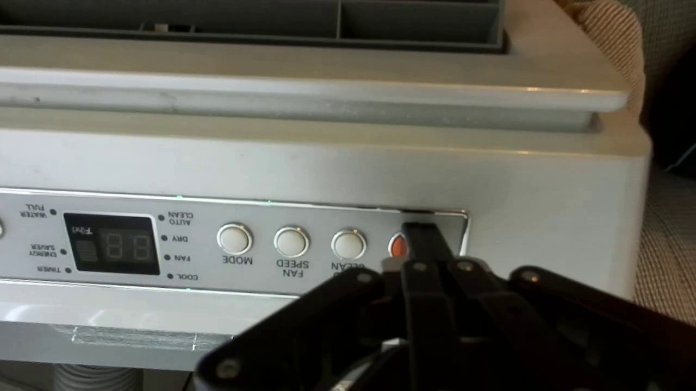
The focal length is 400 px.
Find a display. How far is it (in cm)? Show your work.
Location: (112, 238)
Endpoints: (70, 242), (155, 245)
Size in the image = √((155 - 70)² + (245 - 242)²) = 85 px
True size ≈ 3.9 cm
Distance = focal length · true size / size in the image = 400 · 3.9 / 85 = 18.4 cm
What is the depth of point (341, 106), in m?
0.171
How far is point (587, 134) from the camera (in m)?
0.170
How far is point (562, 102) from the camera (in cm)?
16.3
